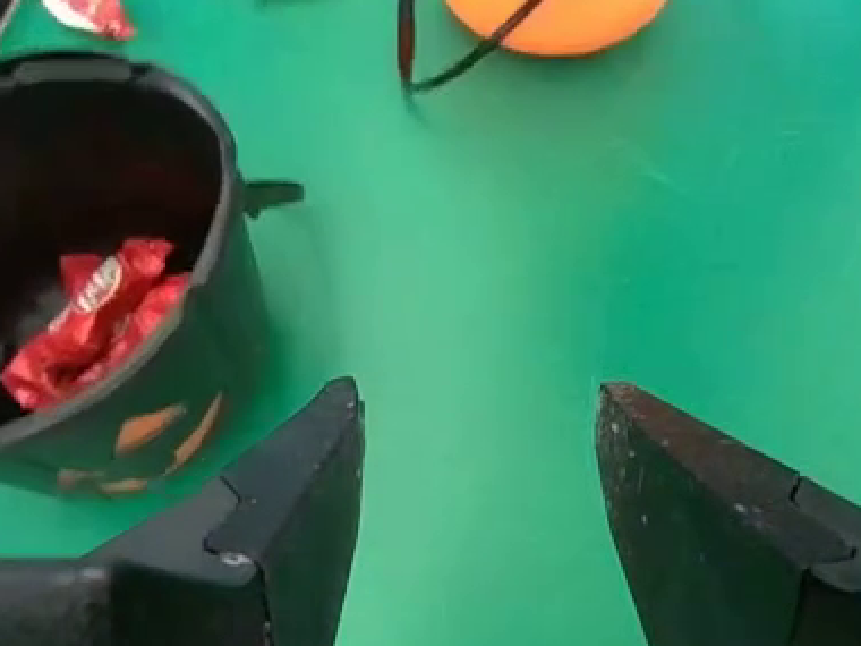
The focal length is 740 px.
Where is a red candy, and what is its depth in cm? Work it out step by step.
Position in the image: (123, 293)
Endpoints: (11, 391), (162, 241)
Span in the image = √((162 − 11)² + (391 − 241)²) = 213 px
True span ≈ 10.5 cm
Depth = focal length × true span ÷ span in the image = 740 × 10.5 ÷ 213 = 36.5 cm
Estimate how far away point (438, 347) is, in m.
0.377
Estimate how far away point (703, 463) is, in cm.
7.7
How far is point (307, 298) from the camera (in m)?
0.397
